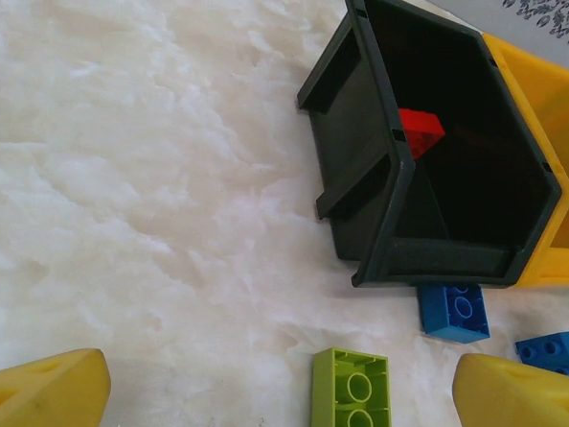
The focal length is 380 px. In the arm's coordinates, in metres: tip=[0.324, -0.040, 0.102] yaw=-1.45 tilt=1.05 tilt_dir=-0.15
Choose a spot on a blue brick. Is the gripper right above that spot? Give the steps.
Blue brick: at (453, 316)
Spot straight below the gripper: (194, 406)
Gap right in the picture ≈ 0.144 m
Gap up in the picture ≈ 0.054 m
Picture right, in the arm's axes = (cos(yaw), sin(yaw)) = (cos(-1.45), sin(-1.45)) = (0.121, -0.993)
Picture up, in the arm's axes = (-sin(yaw), cos(yaw)) = (0.993, 0.121)
Move = gap right × picture right + gap up × picture up = 0.144 × (0.121, -0.993) + 0.054 × (0.993, 0.121) = (0.071, -0.136) m
Target = tip + move = (0.324, -0.040) + (0.071, -0.136) = (0.395, -0.176) m
Distance to move = √(0.071² + (-0.136)²) = 0.153 m
Lined up (within 0.02 m)? 0.153 ≥ 0.02, so no
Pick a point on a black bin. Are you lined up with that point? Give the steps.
Black bin: at (458, 215)
Spot straight below the gripper: (194, 406)
Gap right in the picture ≈ 0.169 m
Gap up in the picture ≈ 0.131 m
Picture right, in the arm's axes = (cos(yaw), sin(yaw)) = (cos(-1.45), sin(-1.45)) = (0.121, -0.993)
Picture up, in the arm's axes = (-sin(yaw), cos(yaw)) = (0.993, 0.121)
Move = gap right × picture right + gap up × picture up = 0.169 × (0.121, -0.993) + 0.131 × (0.993, 0.121) = (0.151, -0.152) m
Target = tip + move = (0.324, -0.040) + (0.151, -0.152) = (0.475, -0.192) m
Distance to move = √(0.151² + (-0.152)²) = 0.214 m
Lined up (within 0.02 m)? 0.214 ≥ 0.02, so no
